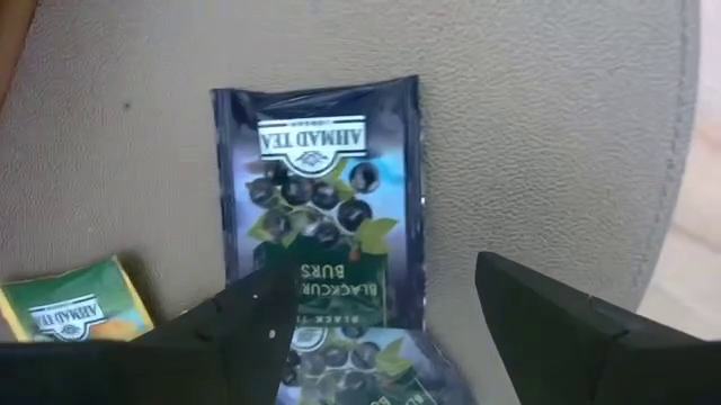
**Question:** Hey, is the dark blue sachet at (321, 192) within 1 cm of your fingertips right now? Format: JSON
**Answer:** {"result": false}

